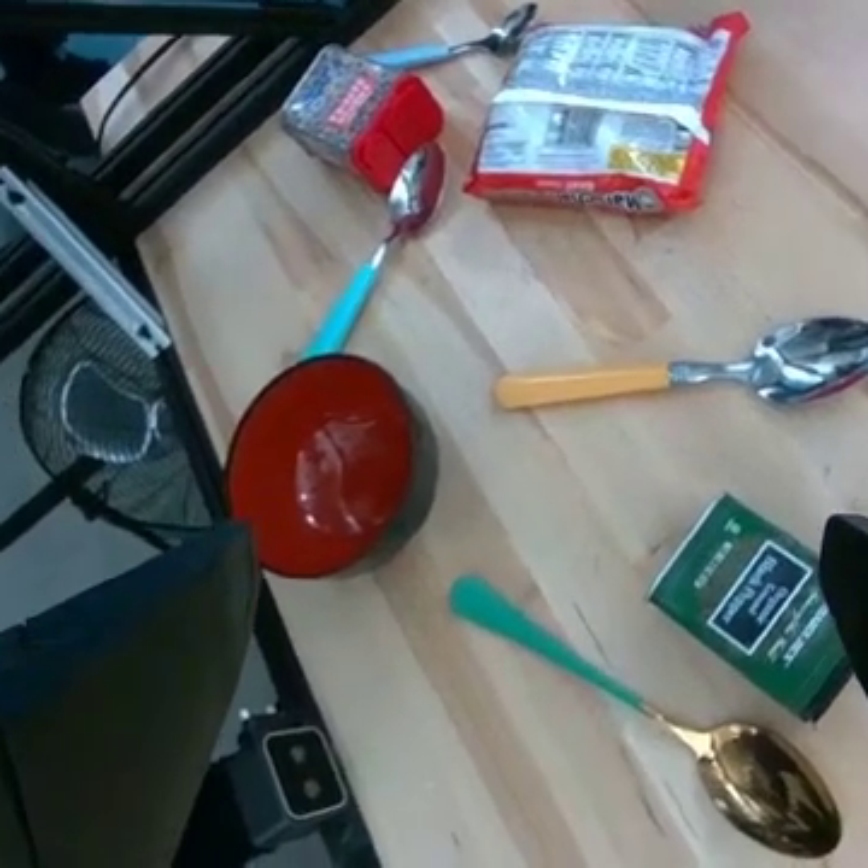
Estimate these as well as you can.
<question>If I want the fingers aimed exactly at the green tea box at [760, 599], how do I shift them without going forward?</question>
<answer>right: 10.1 cm, then down: 12.1 cm</answer>
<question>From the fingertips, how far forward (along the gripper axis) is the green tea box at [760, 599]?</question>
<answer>17.8 cm</answer>
